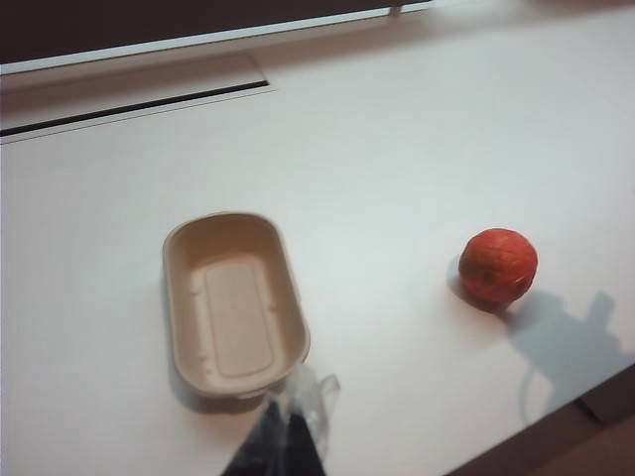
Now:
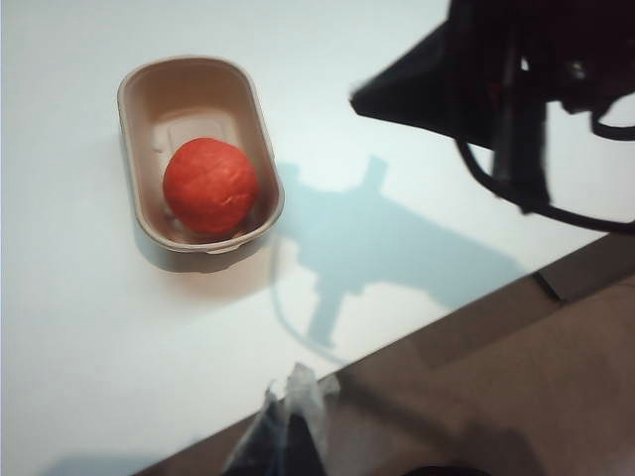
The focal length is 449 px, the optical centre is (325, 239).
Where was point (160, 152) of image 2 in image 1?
[196, 295]
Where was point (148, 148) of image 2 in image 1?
[186, 292]
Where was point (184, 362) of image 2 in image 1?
out of view
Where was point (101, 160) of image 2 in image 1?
[143, 304]
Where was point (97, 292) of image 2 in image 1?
[131, 437]
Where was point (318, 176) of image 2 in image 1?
[341, 313]
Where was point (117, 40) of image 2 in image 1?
[164, 196]
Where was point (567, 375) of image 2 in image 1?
out of view
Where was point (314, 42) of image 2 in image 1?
[334, 190]
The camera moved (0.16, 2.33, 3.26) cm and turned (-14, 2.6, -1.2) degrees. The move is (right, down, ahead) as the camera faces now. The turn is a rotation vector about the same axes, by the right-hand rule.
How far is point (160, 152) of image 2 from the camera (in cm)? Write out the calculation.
In image 1: (196, 295)
Lens distortion: small
Corrected for the turn = (196, 295) rotated by (14, -2.6, 1.2) degrees = (174, 182)
Parallax in y = 182 - 152 = 30 px
Pixels from centre = 182 - 239 = -57 px
Depth = (focal length * move down - pixels from centre * move ahead) / parallax = (449 * 2.33 - (-57) * 3.26) / 30 = (1046.17 - (-185.82)) / 30 = 1231.99 / 30 = 41.1 cm
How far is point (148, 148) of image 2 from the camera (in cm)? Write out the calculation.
In image 1: (186, 292)
Lens distortion: small
Corrected for the turn = (186, 292) rotated by (14, -2.6, 1.2) degrees = (163, 178)
Parallax in y = 178 - 148 = 30 px
Pixels from centre = 178 - 239 = -61 px
Depth = (focal length * move down - pixels from centre * move ahead) / parallax = (449 * 2.33 - (-61) * 3.26) / 30 = (1046.17 - (-198.86)) / 30 = 1245.03 / 30 = 41.5 cm
